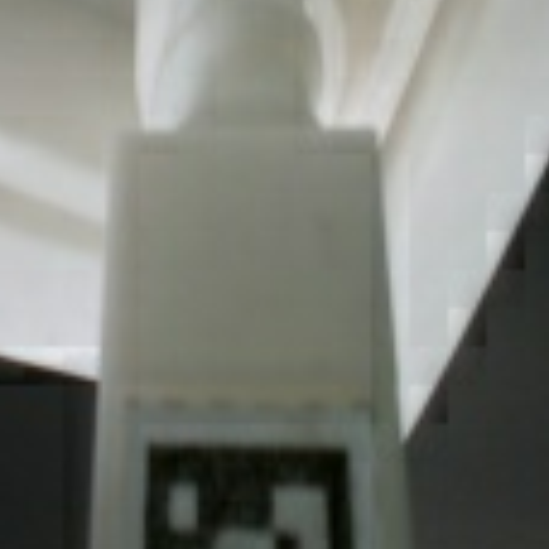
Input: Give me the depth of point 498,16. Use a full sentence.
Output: Relative to the camera, point 498,16 sits at a depth of 11.8 cm.
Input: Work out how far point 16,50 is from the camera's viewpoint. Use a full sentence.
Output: Point 16,50 sits 12.7 cm from the camera.
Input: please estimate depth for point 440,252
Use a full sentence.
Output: The estimated depth of point 440,252 from the camera is 13.9 cm.
